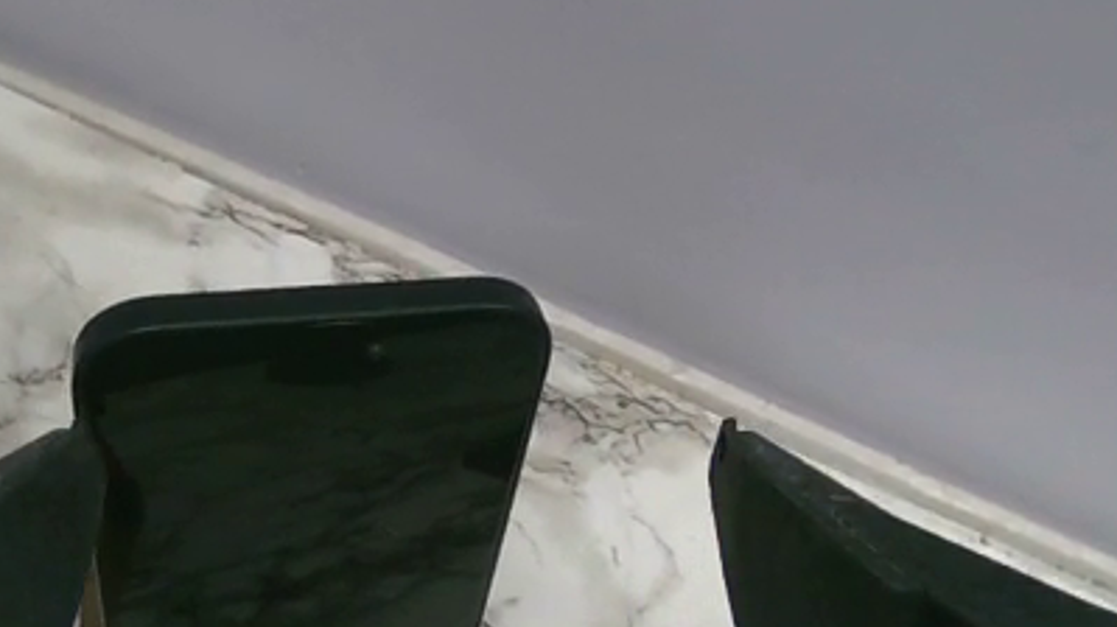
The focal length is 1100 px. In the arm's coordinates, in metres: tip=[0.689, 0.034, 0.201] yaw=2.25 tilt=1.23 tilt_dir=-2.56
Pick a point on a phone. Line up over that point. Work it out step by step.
Phone: at (314, 446)
Where the gripper would land: (361, 500)
Gap right in the image ≈ -0.009 m
Gap up in the image ≈ 0.006 m
Image right, in the arm's axes = (cos(yaw), sin(yaw)) = (cos(2.25), sin(2.25)) = (-0.628, 0.778)
Image up, in the arm's axes = (-sin(yaw), cos(yaw)) = (-0.778, -0.628)
Move = gap right * image right + gap up * image up = -0.009 * (-0.628, 0.778) + 0.006 * (-0.778, -0.628) = (0.001, -0.011) m
Target = tip + move = (0.689, 0.034) + (0.001, -0.011) = (0.690, 0.023) m
Length of the move = sqrt(0.001^2 + (-0.011)^2) = 0.011 m
Already lined up (within 0.02 m)? 0.011 < 0.02, so yes
